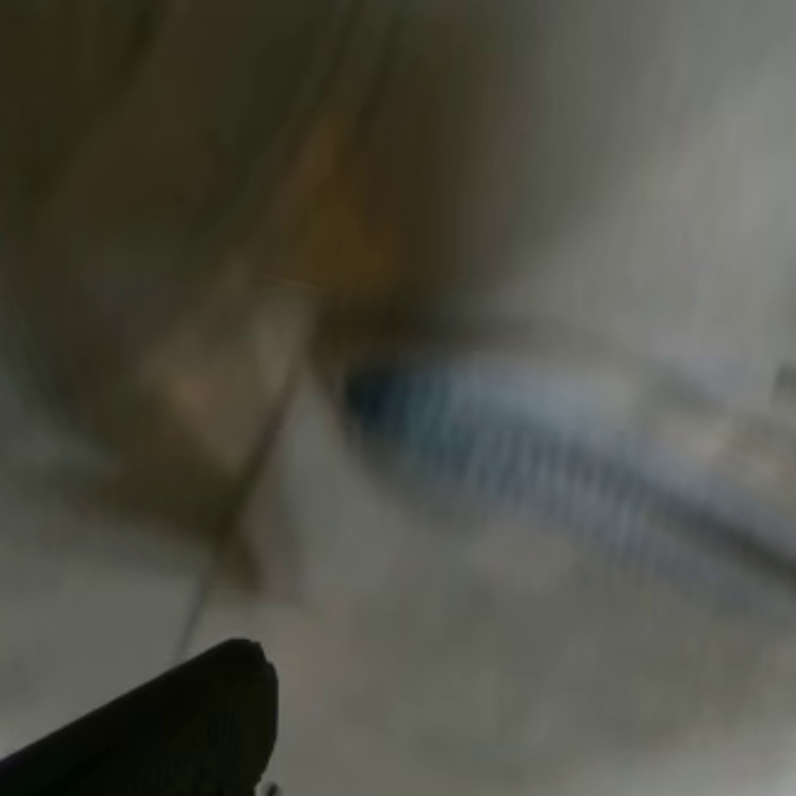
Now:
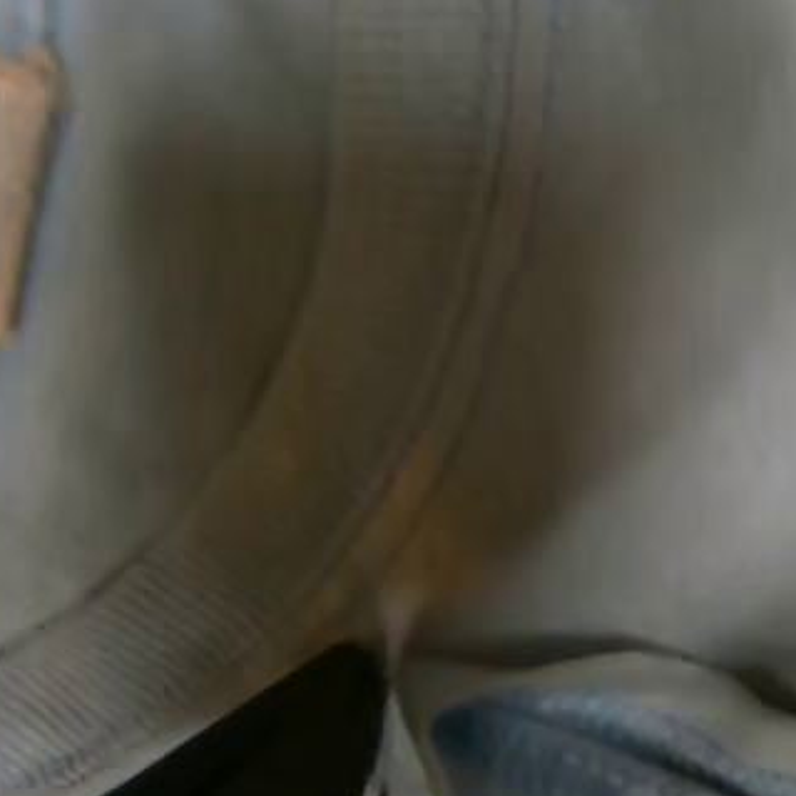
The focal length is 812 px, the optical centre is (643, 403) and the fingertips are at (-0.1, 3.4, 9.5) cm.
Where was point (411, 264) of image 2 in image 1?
out of view
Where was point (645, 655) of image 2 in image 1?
[556, 344]
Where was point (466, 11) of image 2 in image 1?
out of view
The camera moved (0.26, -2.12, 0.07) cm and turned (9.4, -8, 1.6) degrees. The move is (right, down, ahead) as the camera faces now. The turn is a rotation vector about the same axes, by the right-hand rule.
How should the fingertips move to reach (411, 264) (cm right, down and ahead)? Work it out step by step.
Match in image 1: out of view, so can't triangulate
Depth by eye ≈ 8.4 cm
Right of the camera = (x - centre x) · depth / focal length = (411 - 643) · 8.4 / 812 = -2.4 cm
Down from the camera = (y - centre y) · depth / focal length = (264 - 403) · 8.4 / 812 = -1.4 cm
From the fingertips = (right, down, depth) - fingertips = (-2.4, -1.4, 8.4) - (-0.1, 3.4, 9.5) = (-2.3, -4.8, -1.1) cm
Between the fingers? no
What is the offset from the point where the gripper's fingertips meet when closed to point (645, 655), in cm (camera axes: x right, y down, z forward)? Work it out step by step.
Match in image 1: (556, 344)
Lens distortion: small
With the camera's turn undone = (556, 344) rotated by (-9.4, 8, -1.6) degrees = (670, 479)
Parallax in y = 479 - 655 = -176 px
Pixels from centre = 479 - 403 = 76 px
Depth = (focal length · move down - pixels from centre · move ahead) / parallax = (812 · (-2.12) - 76 · 0.07) / (-176) = (-1721.44 - 5.32) / (-176) = -1726.76 / (-176) = 9.8 cm
Right of the camera = (x - centre x) · depth / focal length = (645 - 643) · 9.8 / 812 = 0.0 cm
Down from the camera = (y - centre y) · depth / focal length = (655 - 403) · 9.8 / 812 = 3.0 cm
From the fingertips = (right, down, depth) - fingertips = (0.0, 3.0, 9.8) - (-0.1, 3.4, 9.5) = (0.1, -0.4, 0.3) cm
Between the fingers? yes
